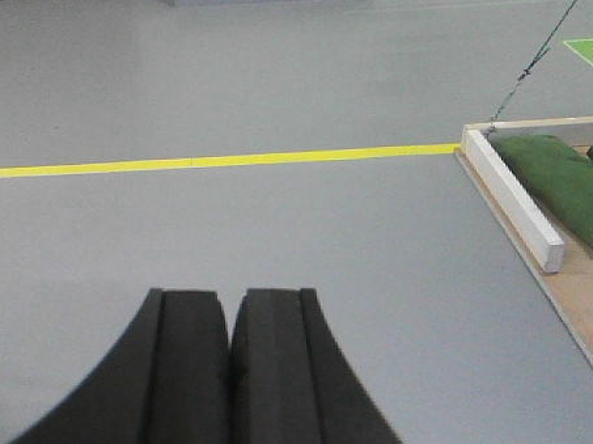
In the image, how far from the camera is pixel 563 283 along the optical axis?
4.768 ft

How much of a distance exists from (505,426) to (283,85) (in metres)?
1.445

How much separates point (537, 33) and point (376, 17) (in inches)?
25.49

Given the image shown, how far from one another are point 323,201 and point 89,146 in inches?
30.77

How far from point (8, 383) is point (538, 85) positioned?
6.260 feet

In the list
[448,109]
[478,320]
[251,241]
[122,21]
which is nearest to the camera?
[478,320]

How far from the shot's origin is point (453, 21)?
2.766 metres

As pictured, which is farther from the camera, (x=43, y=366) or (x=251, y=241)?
(x=251, y=241)

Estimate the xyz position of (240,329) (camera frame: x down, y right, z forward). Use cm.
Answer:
(1.9, -1.0, 11.7)

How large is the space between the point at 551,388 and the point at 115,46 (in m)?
2.101

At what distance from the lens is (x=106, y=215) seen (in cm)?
167.4

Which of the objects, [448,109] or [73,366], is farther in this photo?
[448,109]

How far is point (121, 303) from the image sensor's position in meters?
1.413

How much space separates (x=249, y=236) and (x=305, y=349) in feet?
4.905

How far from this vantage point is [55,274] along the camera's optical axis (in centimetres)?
148.9

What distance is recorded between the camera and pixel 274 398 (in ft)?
0.321

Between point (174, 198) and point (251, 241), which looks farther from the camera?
point (174, 198)

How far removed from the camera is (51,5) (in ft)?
10.055

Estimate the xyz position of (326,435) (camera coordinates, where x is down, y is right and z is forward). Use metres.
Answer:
(0.029, 0.004, 0.092)

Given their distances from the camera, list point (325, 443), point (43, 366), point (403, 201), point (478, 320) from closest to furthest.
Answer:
1. point (325, 443)
2. point (43, 366)
3. point (478, 320)
4. point (403, 201)

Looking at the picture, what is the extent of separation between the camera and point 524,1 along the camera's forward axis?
2948 mm

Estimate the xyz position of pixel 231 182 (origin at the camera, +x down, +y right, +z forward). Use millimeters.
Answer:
(-109, -183, 1793)

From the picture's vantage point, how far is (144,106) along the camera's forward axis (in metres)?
2.175
